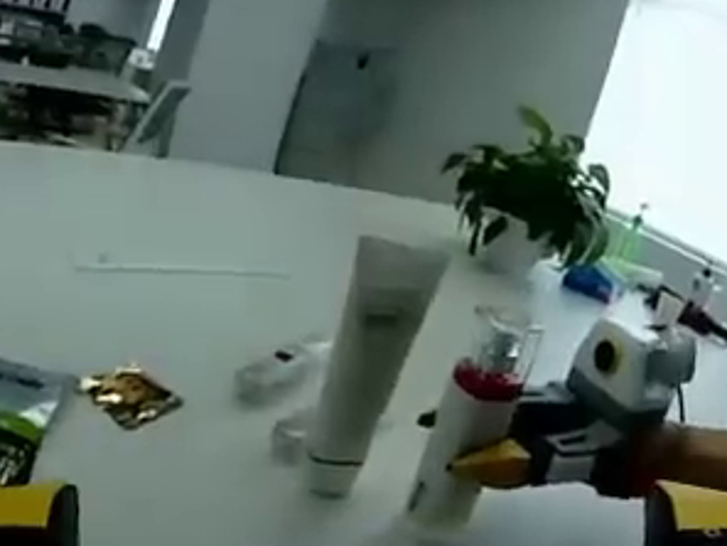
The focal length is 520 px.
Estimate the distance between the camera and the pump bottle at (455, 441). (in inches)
12.1
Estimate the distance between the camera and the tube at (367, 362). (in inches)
12.3
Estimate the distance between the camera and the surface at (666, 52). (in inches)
84.4
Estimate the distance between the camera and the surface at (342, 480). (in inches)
13.6
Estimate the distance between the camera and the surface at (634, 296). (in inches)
56.4
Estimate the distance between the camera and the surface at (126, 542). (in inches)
9.9
